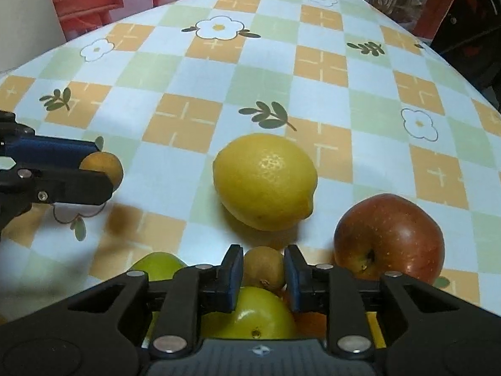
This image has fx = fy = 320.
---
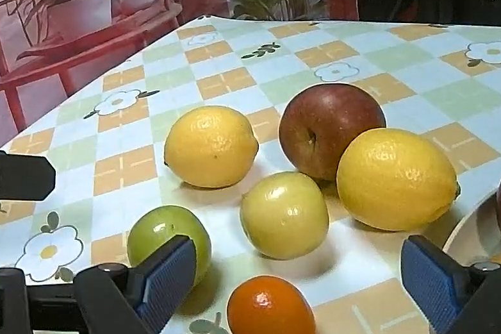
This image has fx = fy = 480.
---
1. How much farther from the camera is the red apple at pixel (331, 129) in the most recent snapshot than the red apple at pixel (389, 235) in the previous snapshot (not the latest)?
13.7 cm
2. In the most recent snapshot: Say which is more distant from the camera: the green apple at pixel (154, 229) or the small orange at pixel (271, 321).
the green apple
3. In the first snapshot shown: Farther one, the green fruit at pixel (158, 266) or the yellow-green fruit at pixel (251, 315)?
the green fruit
